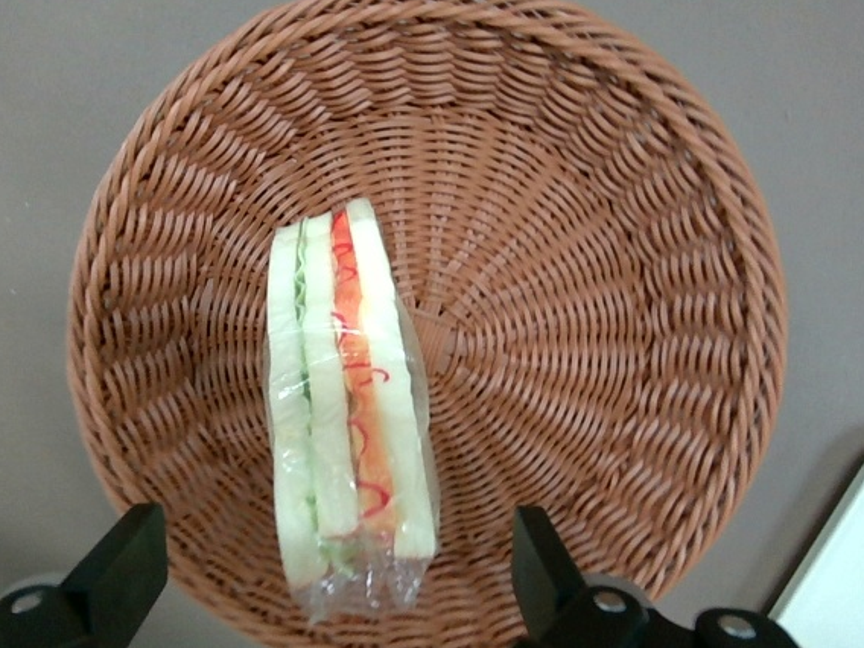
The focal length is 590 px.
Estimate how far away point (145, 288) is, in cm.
25.6
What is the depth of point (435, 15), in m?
0.220
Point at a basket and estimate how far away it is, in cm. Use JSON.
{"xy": [566, 228], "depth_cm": 27.0}
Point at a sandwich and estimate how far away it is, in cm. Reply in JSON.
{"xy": [349, 412], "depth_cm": 20.0}
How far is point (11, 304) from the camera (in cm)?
29.5
